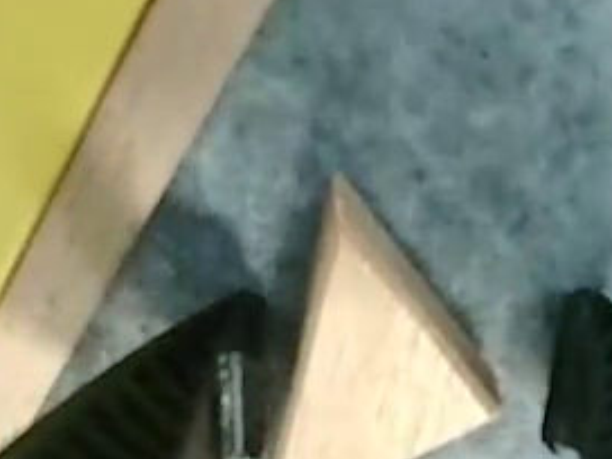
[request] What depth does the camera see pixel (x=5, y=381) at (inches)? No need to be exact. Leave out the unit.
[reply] 5
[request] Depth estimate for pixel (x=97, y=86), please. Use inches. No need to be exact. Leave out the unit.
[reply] 4
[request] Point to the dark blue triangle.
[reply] dark blue triangle not found
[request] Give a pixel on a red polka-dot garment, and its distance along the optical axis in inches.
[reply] no red polka-dot garment in this image
